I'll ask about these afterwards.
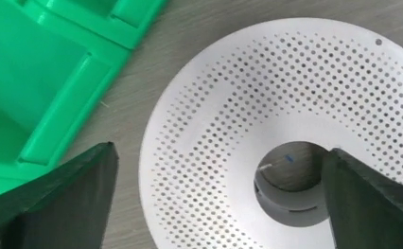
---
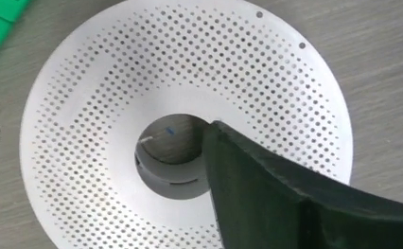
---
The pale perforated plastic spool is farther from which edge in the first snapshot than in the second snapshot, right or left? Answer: left
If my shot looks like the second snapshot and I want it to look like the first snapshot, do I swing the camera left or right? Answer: left
